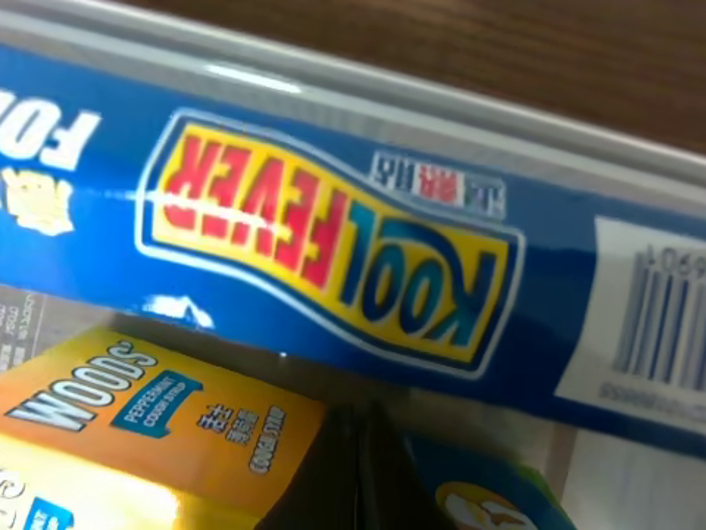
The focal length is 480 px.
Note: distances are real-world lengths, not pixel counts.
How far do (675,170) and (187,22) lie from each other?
6.29 inches

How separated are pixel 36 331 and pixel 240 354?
63mm

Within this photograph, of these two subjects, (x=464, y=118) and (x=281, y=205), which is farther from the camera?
(x=464, y=118)

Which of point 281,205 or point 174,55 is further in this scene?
point 174,55

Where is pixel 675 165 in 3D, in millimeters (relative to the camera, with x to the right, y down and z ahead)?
(103, -32, 150)

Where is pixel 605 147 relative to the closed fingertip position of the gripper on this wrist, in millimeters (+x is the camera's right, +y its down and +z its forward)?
(80, -72, 56)

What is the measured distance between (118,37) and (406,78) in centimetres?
8.8

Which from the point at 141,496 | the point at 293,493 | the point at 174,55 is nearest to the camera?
the point at 293,493

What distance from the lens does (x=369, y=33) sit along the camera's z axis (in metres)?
0.15

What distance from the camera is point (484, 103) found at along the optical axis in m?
0.15

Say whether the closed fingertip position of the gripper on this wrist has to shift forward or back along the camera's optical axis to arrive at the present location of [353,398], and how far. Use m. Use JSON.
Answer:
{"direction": "forward", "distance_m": 0.052}

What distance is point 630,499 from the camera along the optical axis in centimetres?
15.3

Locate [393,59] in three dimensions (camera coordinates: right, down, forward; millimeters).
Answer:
(13, -64, 149)

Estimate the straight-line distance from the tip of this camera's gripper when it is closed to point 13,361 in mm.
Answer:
115

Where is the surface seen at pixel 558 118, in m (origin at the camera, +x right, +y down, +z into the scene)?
(0.066, -0.047, 0.151)

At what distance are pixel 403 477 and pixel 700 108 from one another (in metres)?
0.16

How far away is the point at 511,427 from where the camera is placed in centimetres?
15.0

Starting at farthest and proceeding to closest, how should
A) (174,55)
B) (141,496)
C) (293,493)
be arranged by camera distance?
1. (174,55)
2. (141,496)
3. (293,493)

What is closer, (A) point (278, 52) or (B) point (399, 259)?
(B) point (399, 259)

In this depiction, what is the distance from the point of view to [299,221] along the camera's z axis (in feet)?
0.26

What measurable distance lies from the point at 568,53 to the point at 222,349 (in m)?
0.14

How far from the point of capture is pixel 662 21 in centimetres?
15.3

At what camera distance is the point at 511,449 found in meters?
0.15

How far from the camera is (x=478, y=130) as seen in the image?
0.15 m

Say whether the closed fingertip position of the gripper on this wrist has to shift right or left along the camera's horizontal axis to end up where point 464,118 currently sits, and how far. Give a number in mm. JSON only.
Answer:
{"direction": "right", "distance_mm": 34}

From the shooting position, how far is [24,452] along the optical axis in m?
0.08
